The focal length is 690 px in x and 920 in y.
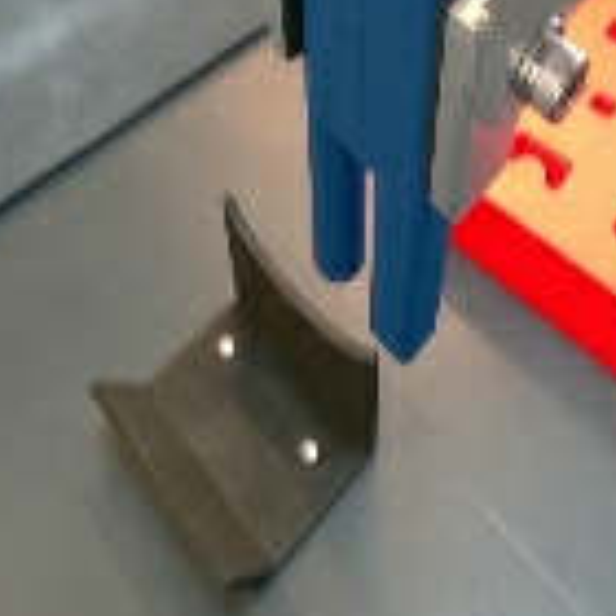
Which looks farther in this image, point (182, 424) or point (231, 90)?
point (231, 90)

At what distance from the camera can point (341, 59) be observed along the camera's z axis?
13.6 centimetres

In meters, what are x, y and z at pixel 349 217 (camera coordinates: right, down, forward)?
(0.011, -0.018, 0.179)

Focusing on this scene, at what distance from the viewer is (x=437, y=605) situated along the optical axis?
360 millimetres

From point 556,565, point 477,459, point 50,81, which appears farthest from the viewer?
point 50,81

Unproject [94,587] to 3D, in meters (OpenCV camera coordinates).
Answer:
(-0.111, 0.109, 0.377)

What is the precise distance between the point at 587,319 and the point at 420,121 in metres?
0.323

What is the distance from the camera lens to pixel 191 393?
42.0cm

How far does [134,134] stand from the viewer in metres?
0.543

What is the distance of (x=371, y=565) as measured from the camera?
0.373 m

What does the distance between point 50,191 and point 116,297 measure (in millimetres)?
101

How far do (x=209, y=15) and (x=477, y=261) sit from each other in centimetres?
28.0

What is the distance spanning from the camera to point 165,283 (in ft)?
1.544

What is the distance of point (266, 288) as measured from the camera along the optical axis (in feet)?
1.332

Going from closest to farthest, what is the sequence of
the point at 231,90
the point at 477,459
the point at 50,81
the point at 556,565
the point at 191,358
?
the point at 556,565
the point at 477,459
the point at 191,358
the point at 50,81
the point at 231,90

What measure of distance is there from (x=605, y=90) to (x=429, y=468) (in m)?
0.241

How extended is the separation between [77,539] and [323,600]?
5.39 inches

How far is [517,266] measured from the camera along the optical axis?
435mm

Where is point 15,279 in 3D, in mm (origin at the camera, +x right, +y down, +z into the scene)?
(-198, -16, 479)

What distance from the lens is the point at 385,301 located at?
0.556 feet

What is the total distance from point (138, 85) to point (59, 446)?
234 mm

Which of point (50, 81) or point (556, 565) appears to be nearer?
point (556, 565)
